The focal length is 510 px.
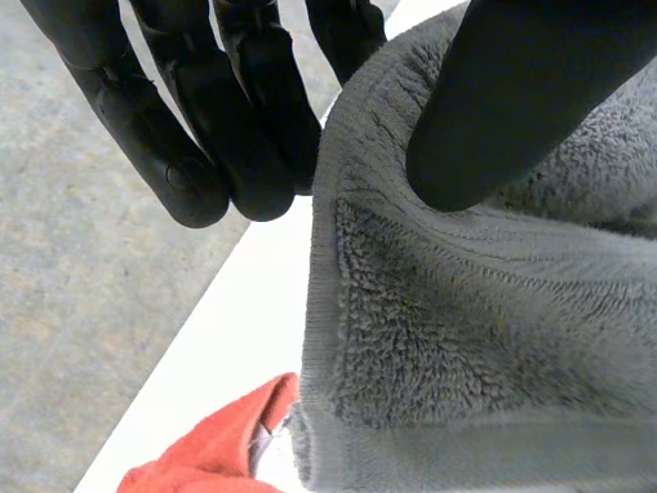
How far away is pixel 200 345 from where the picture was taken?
588 millimetres

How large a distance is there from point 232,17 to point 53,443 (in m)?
0.63

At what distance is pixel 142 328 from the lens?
63.5 centimetres

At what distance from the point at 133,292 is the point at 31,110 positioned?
23.8 cm

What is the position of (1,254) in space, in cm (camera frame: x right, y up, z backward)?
(-35.7, -0.9, -54.4)

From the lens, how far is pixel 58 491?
60.7 cm

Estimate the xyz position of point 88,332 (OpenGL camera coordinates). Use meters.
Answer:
(-0.287, -0.103, -0.602)

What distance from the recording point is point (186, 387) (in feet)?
1.81

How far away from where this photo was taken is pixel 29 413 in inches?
22.81

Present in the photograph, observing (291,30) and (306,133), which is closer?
(306,133)

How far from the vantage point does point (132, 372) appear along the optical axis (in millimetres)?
635

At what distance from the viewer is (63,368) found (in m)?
0.59

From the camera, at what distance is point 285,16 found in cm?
68.0

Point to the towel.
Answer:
(485,338)

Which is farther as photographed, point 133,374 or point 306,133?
point 133,374

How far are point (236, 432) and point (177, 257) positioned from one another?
1.026ft

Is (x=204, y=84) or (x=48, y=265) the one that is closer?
(x=204, y=84)

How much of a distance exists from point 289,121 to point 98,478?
0.60 m
